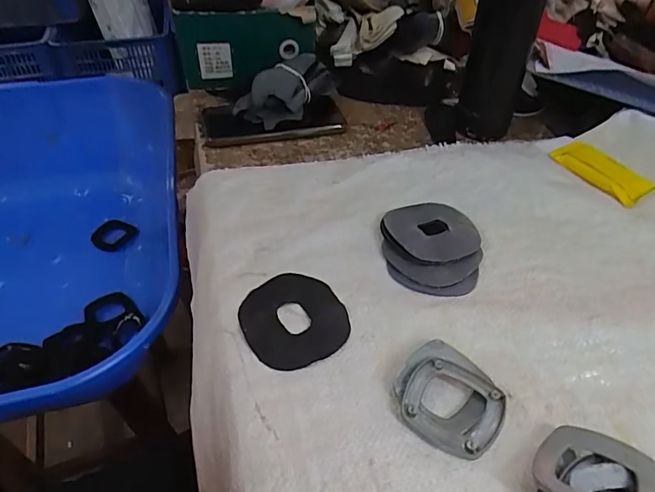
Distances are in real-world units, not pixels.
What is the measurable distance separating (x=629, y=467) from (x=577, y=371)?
0.257 ft

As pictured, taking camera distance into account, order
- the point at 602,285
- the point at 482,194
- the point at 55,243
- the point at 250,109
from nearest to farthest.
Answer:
the point at 602,285 → the point at 482,194 → the point at 250,109 → the point at 55,243

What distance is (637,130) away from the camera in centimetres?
53.8

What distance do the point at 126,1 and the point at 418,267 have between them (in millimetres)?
1709

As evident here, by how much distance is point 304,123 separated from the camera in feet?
1.848

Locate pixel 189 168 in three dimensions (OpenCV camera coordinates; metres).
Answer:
(-0.337, -0.190, 1.169)

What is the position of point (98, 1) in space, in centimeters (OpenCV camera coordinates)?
(-77.2, -82.6, 161.5)

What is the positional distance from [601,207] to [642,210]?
4.1 centimetres

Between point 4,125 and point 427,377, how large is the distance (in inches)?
33.38

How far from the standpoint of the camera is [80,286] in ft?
2.406

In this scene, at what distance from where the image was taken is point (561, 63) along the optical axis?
22.83 inches

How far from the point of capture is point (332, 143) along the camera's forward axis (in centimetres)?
55.6

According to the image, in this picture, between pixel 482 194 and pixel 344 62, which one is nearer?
pixel 482 194

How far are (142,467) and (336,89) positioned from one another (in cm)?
48.5

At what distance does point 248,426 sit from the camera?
0.995 feet

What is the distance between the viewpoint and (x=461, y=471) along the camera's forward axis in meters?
0.288

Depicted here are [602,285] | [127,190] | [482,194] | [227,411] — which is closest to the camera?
[227,411]

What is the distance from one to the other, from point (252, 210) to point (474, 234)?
20.5cm

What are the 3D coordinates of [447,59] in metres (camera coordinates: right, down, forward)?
(0.169, -0.263, 0.673)

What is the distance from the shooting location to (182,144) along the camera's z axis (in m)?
1.227

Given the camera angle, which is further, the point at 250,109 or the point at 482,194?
the point at 250,109

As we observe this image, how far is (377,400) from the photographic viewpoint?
32.0 cm

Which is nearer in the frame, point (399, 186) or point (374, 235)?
point (374, 235)
